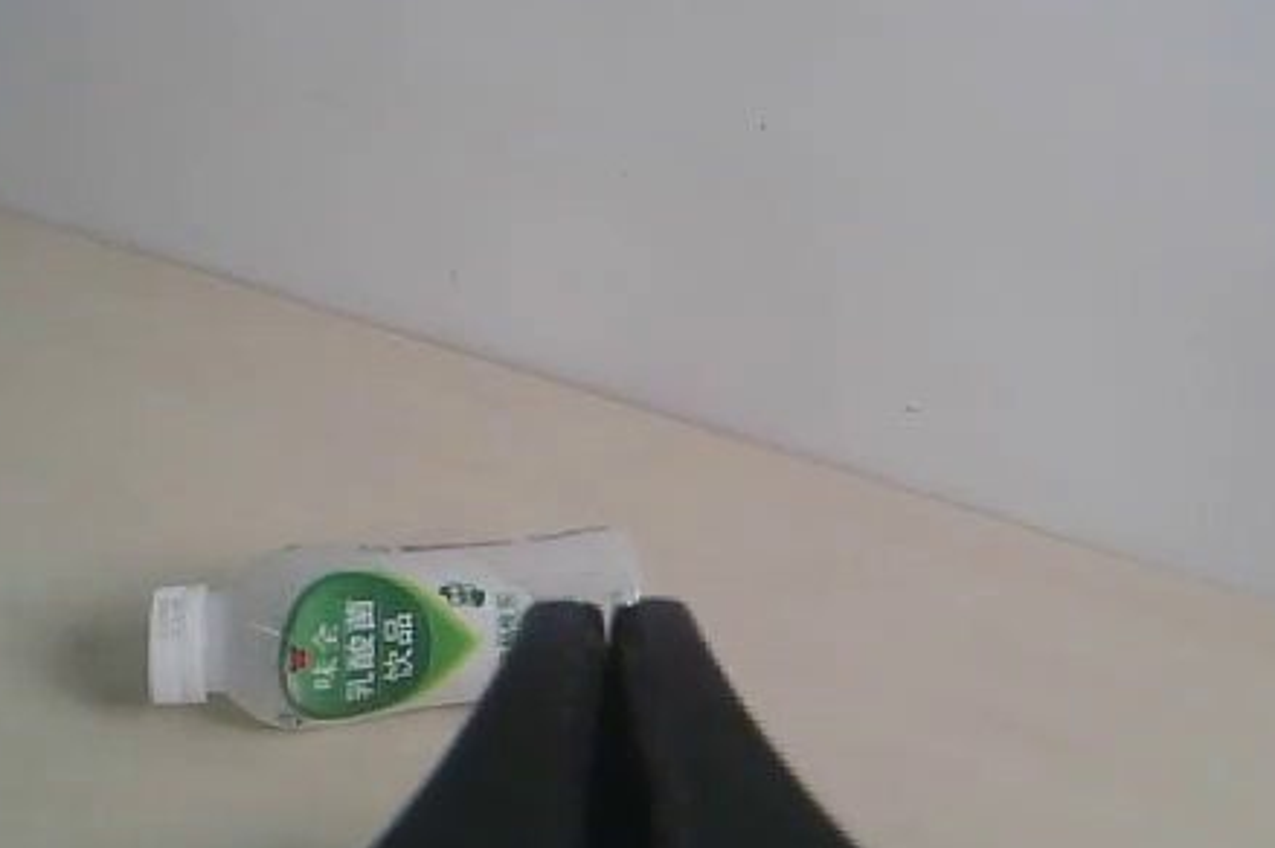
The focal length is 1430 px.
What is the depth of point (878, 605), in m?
0.625
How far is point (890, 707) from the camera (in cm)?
57.1
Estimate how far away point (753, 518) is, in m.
0.669
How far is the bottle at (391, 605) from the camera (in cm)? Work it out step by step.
Physical span: about 5.5 cm
Edge pixels: (388, 547), (398, 706)
Span in the image = sqrt((398 - 388)^2 + (706 - 547)^2) = 159 px
Distance from the camera = focal length * physical span / span in the image = 1430 * 5.5 / 159 = 49.5 cm
